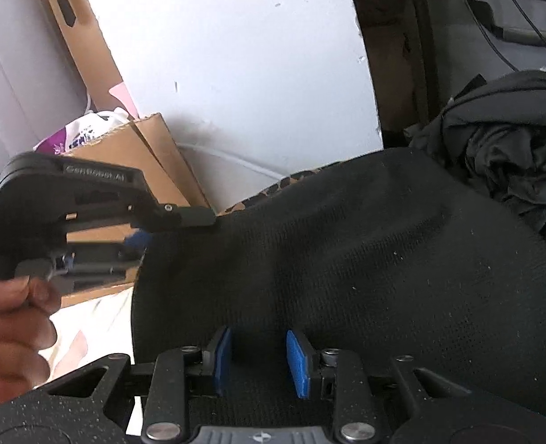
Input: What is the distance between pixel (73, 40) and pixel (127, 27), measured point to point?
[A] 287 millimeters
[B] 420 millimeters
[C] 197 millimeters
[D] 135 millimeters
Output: B
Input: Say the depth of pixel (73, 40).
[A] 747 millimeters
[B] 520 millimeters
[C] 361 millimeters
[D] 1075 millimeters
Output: B
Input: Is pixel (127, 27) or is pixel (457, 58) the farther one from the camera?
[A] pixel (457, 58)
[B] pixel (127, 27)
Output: A
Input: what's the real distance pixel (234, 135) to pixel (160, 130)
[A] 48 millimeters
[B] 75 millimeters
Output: B
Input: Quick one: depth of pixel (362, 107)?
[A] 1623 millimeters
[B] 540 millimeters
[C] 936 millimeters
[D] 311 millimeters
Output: D
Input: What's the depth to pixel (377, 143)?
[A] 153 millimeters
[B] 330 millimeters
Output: B
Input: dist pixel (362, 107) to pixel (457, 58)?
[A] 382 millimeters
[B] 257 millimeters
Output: B
